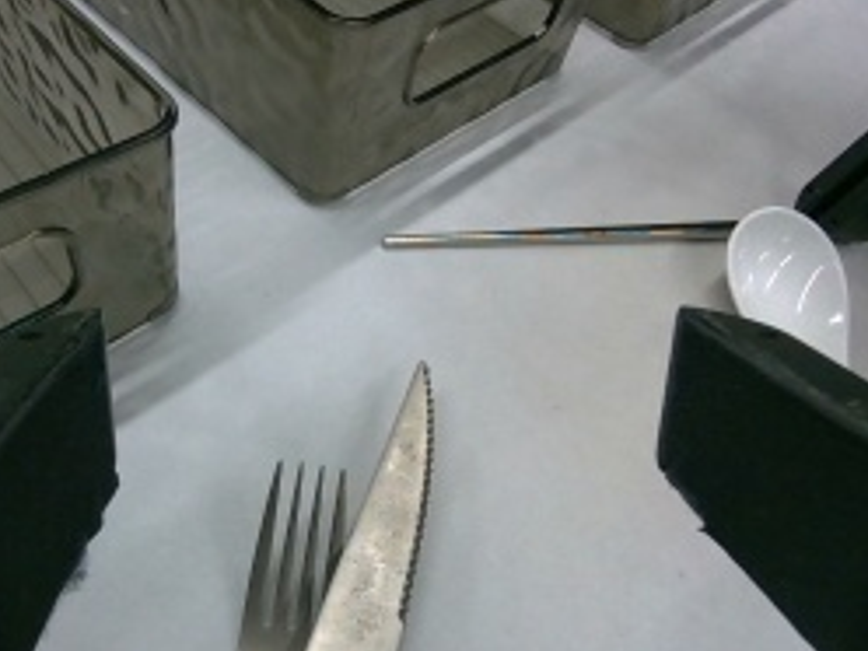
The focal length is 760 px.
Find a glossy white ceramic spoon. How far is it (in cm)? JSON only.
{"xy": [785, 271], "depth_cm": 25.7}
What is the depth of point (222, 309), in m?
0.24
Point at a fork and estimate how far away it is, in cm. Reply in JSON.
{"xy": [288, 582], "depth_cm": 19.1}
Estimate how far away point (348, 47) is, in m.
0.22
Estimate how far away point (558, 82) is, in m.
0.33
